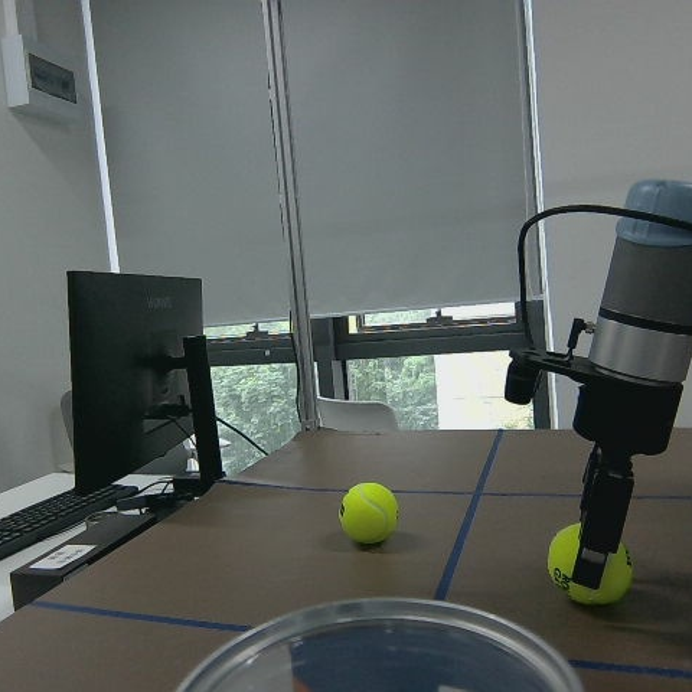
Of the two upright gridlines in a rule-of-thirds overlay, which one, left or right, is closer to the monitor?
left
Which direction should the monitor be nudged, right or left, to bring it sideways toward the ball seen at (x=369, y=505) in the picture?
right
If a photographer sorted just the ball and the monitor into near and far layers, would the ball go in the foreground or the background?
the foreground
